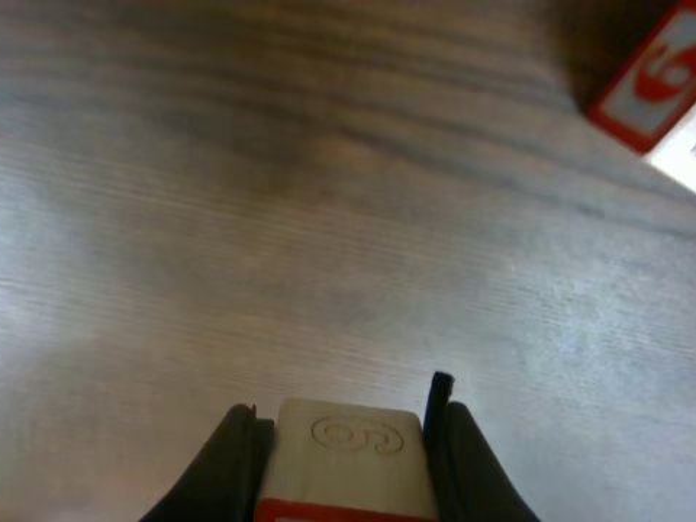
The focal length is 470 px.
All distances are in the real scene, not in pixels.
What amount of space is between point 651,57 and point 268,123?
0.286 ft

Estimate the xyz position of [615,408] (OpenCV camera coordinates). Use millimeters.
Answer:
(94, 52, 171)

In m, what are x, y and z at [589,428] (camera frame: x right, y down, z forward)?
(0.088, 0.061, 0.176)

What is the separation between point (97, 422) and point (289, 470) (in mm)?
143

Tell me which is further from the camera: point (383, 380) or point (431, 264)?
point (383, 380)

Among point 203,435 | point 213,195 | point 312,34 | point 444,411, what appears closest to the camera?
point 444,411

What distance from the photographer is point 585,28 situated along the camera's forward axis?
0.108 m

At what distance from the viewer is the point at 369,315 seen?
0.151m

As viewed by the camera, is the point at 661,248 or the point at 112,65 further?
the point at 661,248

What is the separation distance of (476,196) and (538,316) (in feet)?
0.156

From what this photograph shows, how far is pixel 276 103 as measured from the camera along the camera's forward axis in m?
0.117

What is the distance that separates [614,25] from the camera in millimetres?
107

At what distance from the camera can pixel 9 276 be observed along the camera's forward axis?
145 mm

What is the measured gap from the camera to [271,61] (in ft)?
0.366

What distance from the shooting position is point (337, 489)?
7.1 centimetres

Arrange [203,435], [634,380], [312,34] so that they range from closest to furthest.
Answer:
1. [312,34]
2. [634,380]
3. [203,435]

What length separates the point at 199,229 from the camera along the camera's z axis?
0.444 feet

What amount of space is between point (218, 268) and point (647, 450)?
171 mm

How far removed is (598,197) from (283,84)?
8.8cm

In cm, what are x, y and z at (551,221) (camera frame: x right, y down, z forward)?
(5.6, -1.1, 13.3)

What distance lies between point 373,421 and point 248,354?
0.269ft

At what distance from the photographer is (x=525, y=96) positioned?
115 mm

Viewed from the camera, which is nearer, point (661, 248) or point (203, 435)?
point (661, 248)
